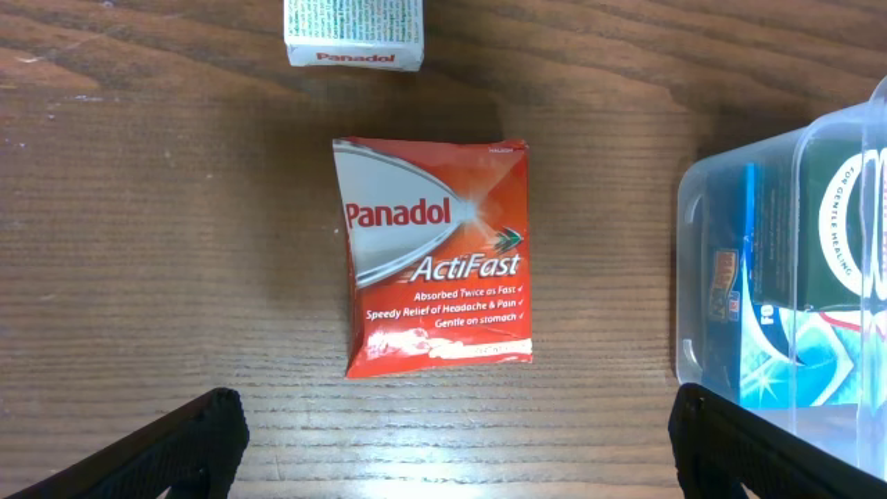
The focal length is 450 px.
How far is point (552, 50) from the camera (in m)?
0.20
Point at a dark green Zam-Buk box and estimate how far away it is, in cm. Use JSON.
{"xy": [829, 226], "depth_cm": 15.5}
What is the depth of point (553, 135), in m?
0.20
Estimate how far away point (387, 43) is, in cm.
15.8
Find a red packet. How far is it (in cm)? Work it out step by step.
Location: (433, 194)
Edge pixels: (430, 143), (442, 364)
Span in the image = sqrt((442 - 430)^2 + (364 - 143)^2) = 221 px
Real span ≈ 7.7 cm
Distance = focal length * real span / span in the image = 450 * 7.7 / 221 = 15.7 cm
